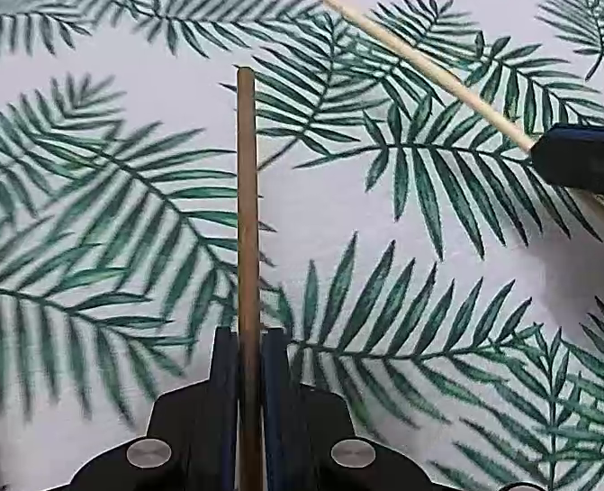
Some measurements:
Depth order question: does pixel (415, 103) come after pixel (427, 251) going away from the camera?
yes
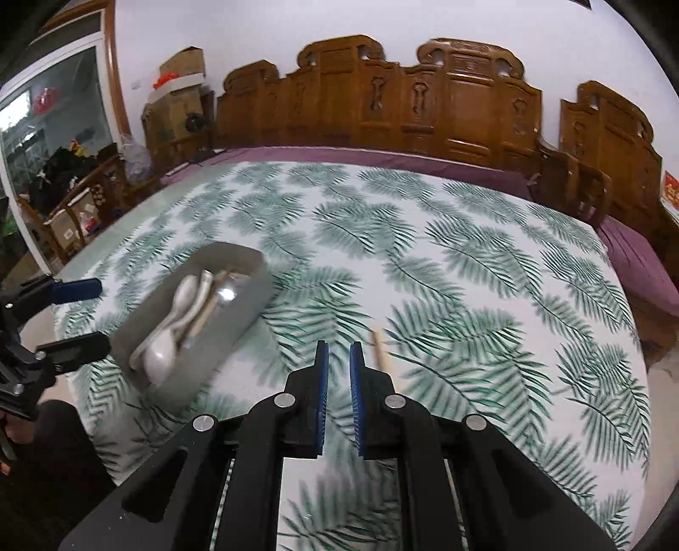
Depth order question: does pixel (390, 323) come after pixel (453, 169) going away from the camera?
no
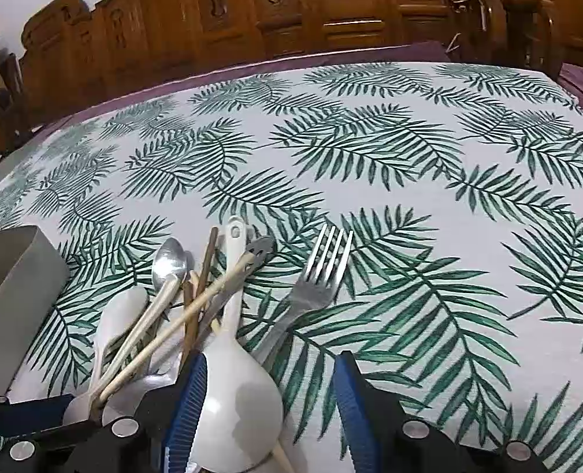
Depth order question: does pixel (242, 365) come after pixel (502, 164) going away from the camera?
no
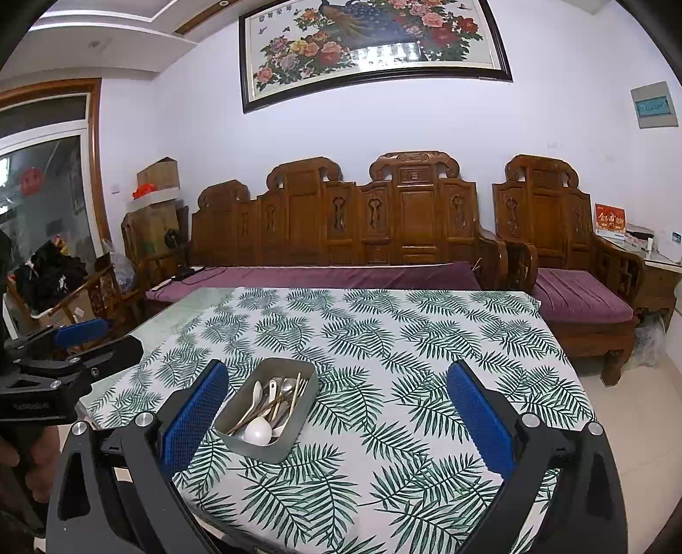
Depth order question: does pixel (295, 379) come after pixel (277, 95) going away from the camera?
no
